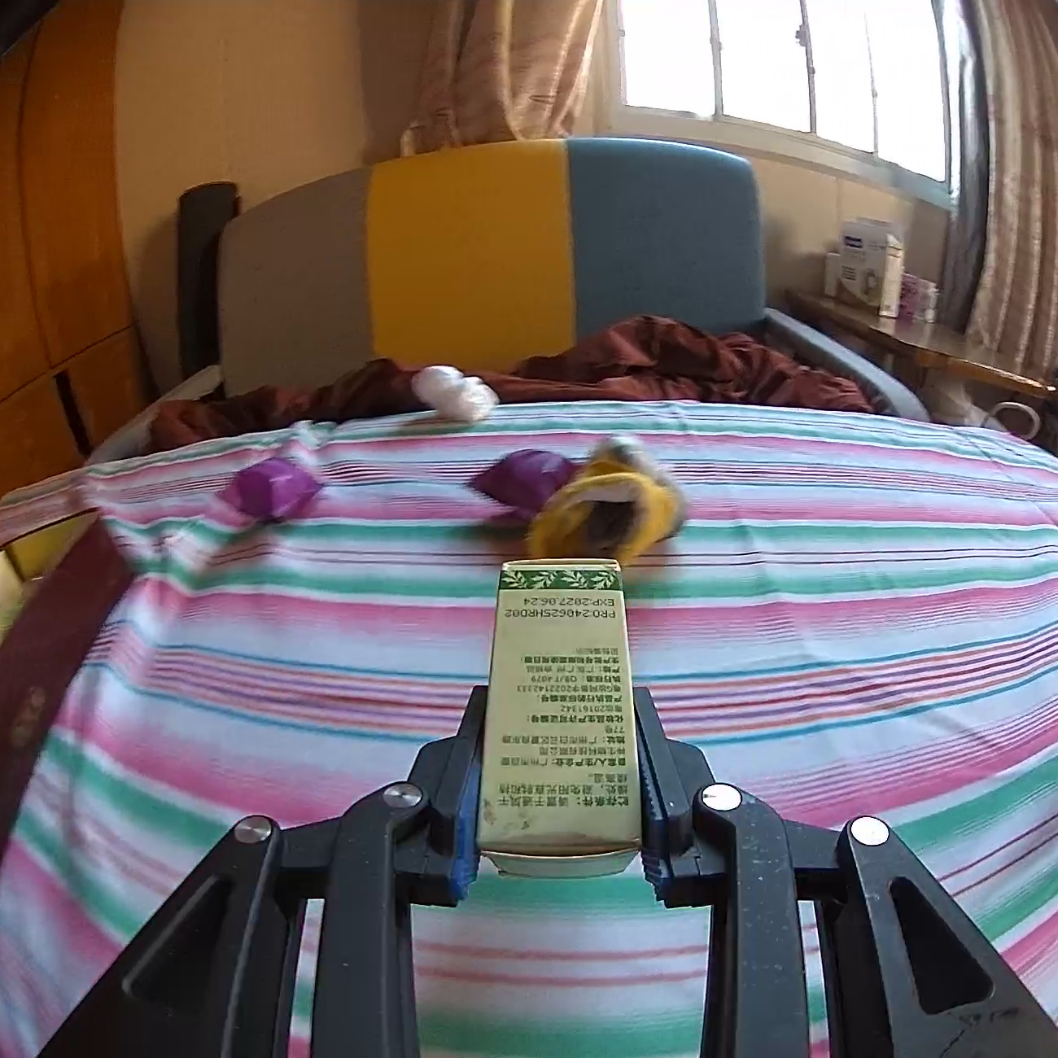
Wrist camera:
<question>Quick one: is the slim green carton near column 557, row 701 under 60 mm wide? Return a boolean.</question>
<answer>True</answer>
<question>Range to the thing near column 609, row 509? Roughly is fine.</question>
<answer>About 215 mm.</answer>
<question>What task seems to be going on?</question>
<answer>Items scattered on a bed seem to be getting picked up, perhaps to put in a box.</answer>
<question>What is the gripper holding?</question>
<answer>A small printed carton</answer>
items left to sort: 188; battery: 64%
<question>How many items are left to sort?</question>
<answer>188 items</answer>
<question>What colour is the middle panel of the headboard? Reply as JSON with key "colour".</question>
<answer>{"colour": "yellow"}</answer>
